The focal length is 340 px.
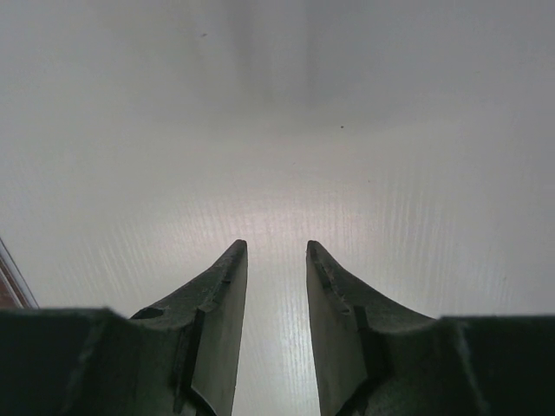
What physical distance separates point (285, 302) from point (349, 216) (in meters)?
0.079

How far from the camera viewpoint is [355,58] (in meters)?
0.167

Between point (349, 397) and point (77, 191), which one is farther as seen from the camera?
point (77, 191)

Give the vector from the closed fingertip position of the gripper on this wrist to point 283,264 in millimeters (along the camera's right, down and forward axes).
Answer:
(4, 21, 74)

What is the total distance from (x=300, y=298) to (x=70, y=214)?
0.160 metres

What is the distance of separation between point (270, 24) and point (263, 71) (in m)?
0.021

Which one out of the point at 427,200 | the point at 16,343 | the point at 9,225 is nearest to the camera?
the point at 16,343

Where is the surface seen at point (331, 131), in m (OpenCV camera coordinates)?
(0.028, -0.041, 0.183)

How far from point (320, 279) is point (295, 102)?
0.358ft

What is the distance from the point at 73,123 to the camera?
0.187m

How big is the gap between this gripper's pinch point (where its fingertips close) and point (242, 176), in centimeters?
6.2

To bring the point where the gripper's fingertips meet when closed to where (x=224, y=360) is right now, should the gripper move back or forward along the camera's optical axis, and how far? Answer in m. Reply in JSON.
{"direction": "back", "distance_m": 0.070}

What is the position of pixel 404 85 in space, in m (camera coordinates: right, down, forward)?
(0.063, -0.062, 0.171)

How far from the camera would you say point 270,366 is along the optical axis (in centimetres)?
26.8

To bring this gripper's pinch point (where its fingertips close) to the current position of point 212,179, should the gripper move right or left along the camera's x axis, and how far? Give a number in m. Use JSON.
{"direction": "left", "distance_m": 0.038}

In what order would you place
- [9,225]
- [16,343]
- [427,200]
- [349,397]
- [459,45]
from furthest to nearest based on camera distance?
[9,225], [427,200], [459,45], [349,397], [16,343]

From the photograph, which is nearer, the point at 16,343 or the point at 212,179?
the point at 16,343

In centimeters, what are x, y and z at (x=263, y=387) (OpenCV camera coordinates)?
(-1.4, 15.0, 28.0)

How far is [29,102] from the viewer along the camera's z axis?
0.183 meters

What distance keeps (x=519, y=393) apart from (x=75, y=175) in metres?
0.227

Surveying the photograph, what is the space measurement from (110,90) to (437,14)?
16.7 centimetres

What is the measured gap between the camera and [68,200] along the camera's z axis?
0.209 metres

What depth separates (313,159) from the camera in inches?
7.51

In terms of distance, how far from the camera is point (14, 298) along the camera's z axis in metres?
0.245

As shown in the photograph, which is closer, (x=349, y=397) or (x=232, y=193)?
(x=349, y=397)

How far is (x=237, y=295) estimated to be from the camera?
0.103 meters

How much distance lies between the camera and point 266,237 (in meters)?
0.215
